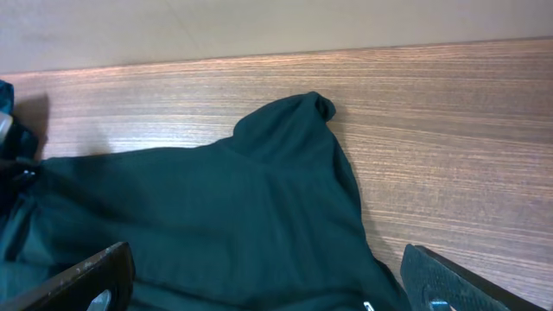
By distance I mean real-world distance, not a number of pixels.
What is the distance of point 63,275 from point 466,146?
0.35 metres

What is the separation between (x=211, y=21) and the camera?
0.35 meters

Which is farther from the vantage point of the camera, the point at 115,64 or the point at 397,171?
the point at 115,64

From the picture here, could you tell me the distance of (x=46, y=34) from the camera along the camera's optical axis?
42.3 centimetres

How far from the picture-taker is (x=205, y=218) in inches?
13.88

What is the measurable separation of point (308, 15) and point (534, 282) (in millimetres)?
350

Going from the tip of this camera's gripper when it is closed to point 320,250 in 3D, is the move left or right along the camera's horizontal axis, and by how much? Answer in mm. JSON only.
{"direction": "right", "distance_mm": 51}

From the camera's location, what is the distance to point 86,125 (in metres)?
0.46

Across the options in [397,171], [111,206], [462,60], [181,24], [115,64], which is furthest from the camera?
[115,64]

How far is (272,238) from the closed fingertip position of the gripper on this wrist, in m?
0.23

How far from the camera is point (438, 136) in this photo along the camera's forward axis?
314 mm

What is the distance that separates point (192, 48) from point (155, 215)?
24.7 cm

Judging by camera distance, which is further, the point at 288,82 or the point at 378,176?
the point at 288,82

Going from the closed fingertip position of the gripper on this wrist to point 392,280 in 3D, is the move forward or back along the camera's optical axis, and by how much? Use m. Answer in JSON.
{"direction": "forward", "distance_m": 0.177}

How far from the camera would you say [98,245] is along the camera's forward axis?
1.245ft

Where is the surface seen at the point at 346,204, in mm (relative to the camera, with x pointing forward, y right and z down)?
(308, 81, 54)

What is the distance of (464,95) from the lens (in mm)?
322

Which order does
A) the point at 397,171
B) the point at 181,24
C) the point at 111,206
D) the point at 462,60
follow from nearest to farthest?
the point at 397,171 < the point at 462,60 < the point at 181,24 < the point at 111,206

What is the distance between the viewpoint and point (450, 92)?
327mm

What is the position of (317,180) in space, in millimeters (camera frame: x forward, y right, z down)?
(326, 51, 30)

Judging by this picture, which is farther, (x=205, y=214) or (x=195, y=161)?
(x=195, y=161)

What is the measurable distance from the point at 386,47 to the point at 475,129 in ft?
0.48

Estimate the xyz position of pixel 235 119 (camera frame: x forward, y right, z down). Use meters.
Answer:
(0.389, -0.053, -0.049)

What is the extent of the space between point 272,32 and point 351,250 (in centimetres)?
28.3

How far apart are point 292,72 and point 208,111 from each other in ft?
0.43

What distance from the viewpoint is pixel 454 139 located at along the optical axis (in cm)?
30.9

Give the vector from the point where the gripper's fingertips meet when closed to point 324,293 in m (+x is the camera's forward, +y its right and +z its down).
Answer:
(0.190, 0.052, 0.107)
